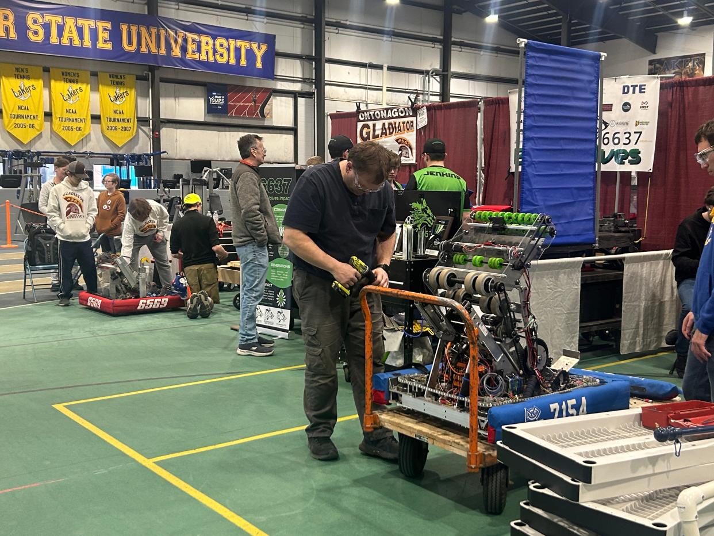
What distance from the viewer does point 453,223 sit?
525cm

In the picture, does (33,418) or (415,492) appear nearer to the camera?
(415,492)

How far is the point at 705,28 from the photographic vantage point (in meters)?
21.2

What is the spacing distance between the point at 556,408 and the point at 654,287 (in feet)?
12.6

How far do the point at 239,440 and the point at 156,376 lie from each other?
67.8 inches

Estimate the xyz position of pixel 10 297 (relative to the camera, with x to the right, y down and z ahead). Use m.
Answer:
(-4.71, 0.40, 9.75)

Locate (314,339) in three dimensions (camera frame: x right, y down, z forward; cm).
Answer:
(-23, 39, 391)

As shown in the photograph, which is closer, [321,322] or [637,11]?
[321,322]

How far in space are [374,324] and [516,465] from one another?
1.57 m

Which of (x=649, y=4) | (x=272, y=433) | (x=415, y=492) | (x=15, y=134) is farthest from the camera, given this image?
(x=649, y=4)

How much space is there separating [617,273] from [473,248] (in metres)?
3.30

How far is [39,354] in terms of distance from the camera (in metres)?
6.56

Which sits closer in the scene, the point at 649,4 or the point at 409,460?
the point at 409,460

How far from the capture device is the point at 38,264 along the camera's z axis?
9.32 meters

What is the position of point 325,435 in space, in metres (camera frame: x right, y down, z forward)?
(-0.18, 0.94, 4.05)

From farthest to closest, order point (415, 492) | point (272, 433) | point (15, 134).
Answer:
point (15, 134) > point (272, 433) > point (415, 492)

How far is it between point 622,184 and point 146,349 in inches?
232

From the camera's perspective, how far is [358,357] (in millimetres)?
4047

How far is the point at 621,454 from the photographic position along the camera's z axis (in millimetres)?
2287

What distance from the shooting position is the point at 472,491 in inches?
144

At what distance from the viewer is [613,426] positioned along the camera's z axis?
276 cm

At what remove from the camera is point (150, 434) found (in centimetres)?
446

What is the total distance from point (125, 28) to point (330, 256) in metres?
15.7
